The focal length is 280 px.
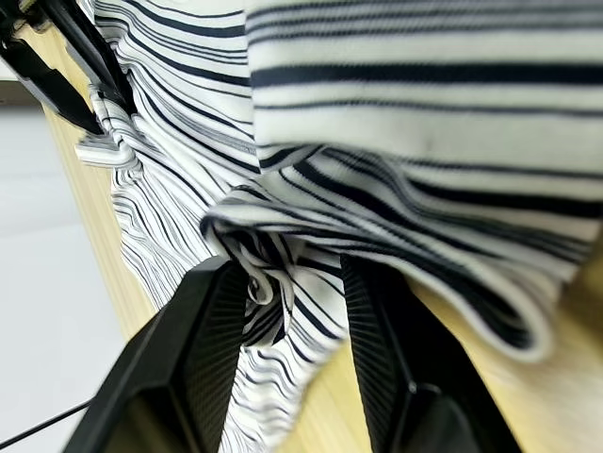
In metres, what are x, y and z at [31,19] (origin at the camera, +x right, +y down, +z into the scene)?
(-0.175, -0.143, 0.175)

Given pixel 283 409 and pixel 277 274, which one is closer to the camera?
pixel 277 274

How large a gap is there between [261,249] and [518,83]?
0.231 feet

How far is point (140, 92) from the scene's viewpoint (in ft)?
0.603

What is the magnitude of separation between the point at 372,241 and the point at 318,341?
6.1cm

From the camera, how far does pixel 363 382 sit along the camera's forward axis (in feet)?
0.229

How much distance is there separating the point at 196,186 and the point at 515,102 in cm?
14.6

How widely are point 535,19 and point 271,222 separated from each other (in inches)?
2.66

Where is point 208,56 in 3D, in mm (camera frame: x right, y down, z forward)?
(-40, -80, 123)

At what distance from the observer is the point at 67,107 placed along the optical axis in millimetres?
211

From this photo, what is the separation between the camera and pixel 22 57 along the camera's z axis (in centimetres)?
19.2

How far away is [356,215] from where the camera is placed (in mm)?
70

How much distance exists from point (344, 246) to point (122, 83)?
0.218 m

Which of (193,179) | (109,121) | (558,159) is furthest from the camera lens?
(109,121)

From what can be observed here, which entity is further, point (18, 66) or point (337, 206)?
point (18, 66)

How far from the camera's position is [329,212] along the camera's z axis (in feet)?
0.239

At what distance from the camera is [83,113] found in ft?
0.718

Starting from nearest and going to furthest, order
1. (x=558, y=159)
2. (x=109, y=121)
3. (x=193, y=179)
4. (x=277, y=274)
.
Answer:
(x=558, y=159)
(x=277, y=274)
(x=193, y=179)
(x=109, y=121)

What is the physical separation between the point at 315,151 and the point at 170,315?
0.168ft

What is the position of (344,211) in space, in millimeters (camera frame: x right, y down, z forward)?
(10, -8, 71)

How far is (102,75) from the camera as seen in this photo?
0.196 metres

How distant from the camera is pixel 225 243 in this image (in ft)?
0.262

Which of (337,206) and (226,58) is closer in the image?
(337,206)
